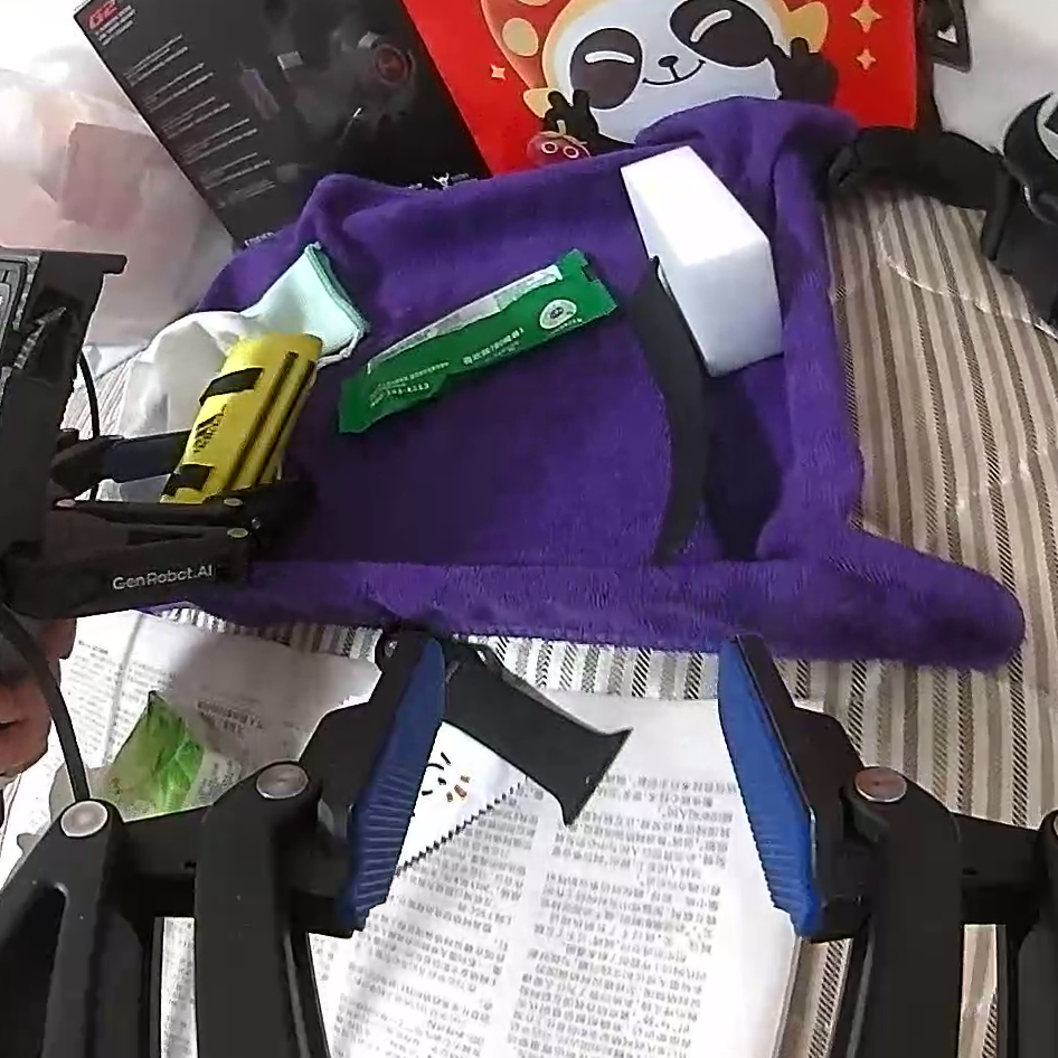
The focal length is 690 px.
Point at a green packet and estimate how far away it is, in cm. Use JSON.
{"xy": [564, 298], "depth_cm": 28.5}
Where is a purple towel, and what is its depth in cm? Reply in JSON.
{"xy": [501, 504], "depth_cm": 24.5}
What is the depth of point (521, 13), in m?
0.261
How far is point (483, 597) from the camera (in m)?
0.194
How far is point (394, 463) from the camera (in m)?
0.272
